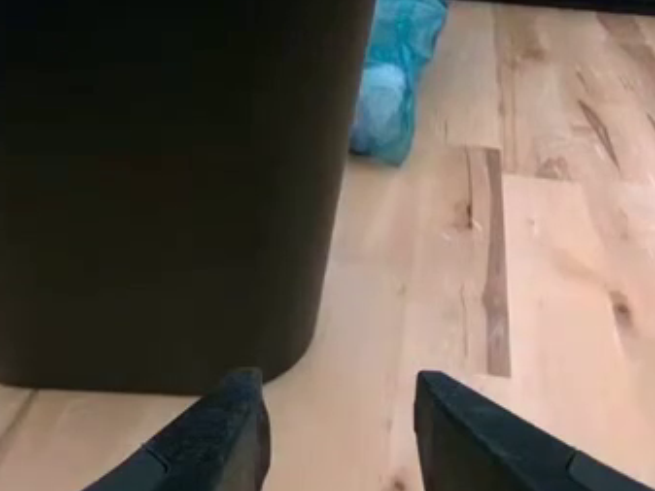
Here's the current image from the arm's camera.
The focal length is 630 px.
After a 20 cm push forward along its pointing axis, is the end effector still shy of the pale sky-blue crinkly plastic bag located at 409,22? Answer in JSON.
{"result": true}
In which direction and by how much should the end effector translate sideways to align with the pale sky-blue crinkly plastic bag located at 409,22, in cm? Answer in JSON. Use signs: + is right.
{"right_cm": 6.4}
